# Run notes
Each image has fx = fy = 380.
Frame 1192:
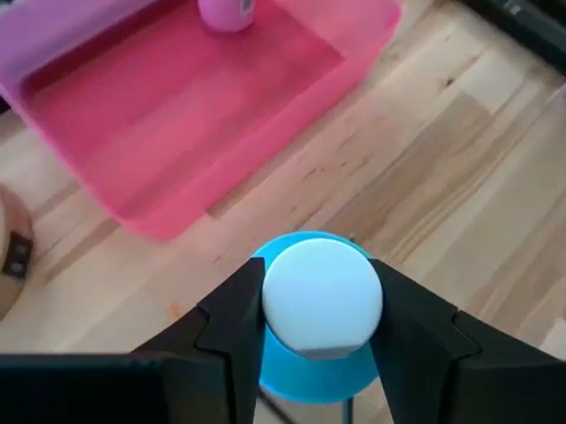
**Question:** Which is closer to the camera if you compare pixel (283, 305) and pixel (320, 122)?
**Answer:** pixel (283, 305)

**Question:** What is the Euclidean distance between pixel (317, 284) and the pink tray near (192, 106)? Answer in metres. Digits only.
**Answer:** 0.268

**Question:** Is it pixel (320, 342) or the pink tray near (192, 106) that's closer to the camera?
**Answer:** pixel (320, 342)

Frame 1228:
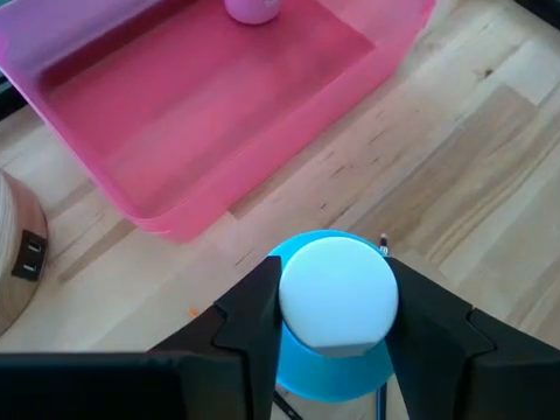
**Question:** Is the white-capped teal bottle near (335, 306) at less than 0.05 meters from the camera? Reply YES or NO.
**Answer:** NO

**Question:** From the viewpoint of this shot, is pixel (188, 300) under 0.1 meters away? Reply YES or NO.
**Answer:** NO

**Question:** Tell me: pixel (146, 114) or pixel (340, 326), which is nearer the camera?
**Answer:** pixel (340, 326)

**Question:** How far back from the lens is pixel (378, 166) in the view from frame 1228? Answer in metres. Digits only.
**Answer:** 0.283

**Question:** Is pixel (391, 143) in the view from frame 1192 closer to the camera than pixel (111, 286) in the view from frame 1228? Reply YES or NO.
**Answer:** NO

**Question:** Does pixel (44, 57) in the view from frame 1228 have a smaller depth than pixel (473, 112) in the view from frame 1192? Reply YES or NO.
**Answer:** YES

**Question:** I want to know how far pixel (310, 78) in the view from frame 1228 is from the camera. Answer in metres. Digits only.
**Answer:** 0.311

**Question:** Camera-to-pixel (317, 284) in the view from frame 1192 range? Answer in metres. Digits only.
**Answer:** 0.085

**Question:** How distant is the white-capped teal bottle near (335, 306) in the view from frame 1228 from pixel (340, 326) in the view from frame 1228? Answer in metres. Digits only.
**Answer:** 0.004

